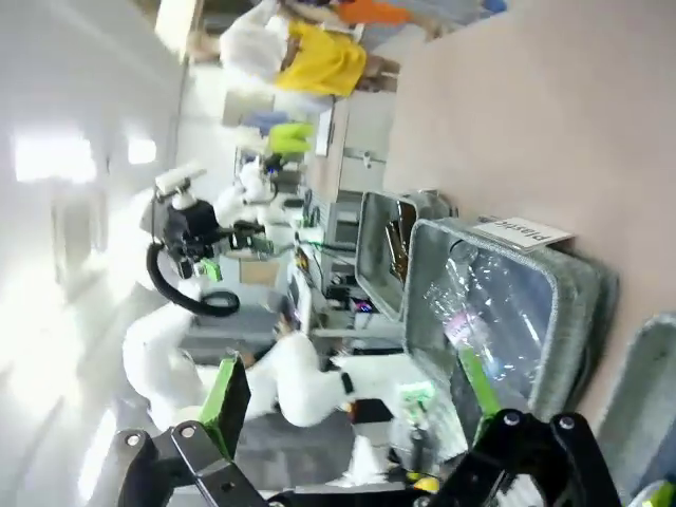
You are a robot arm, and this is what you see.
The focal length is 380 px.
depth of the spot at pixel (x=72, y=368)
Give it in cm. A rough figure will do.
260 cm
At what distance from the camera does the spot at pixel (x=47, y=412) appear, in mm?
2120 mm
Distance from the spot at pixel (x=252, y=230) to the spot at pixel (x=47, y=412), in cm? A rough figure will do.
285 cm
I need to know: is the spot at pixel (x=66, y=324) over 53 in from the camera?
Yes
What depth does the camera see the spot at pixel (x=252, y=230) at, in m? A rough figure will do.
0.56 m
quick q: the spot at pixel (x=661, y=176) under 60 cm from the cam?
Yes
